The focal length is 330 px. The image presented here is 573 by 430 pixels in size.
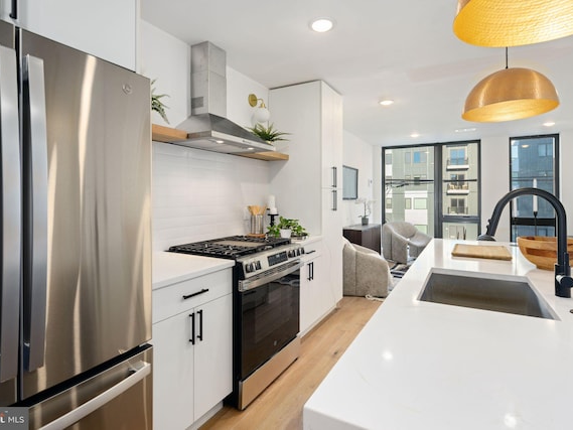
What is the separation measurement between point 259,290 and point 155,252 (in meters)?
0.76

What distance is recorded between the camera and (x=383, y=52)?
8.77ft

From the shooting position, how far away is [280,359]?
243 cm

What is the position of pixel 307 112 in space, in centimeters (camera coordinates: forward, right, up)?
(329, 21, 101)

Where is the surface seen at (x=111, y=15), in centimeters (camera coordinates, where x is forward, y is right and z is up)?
(125, -67, 76)

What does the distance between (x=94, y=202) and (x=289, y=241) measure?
70.8 inches

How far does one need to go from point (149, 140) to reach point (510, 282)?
1.68 m

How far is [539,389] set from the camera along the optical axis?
612mm

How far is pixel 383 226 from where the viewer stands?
6435 millimetres

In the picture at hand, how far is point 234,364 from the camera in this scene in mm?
2030

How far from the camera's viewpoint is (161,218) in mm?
2323

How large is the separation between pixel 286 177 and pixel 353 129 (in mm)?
2798

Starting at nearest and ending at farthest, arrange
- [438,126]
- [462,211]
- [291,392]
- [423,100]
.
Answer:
[291,392] < [423,100] < [438,126] < [462,211]

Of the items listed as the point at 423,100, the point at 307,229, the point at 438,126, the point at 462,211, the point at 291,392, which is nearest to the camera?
the point at 291,392

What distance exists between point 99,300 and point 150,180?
1.58 feet

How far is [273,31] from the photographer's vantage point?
2.31 metres

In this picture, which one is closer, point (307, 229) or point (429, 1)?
point (429, 1)

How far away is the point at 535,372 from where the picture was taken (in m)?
0.67

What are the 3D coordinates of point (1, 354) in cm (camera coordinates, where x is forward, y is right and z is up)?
(87, -76, -37)

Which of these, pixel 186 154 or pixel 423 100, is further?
pixel 423 100

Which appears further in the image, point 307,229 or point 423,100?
point 423,100

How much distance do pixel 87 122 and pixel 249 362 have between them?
5.39 ft

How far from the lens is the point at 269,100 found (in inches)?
138
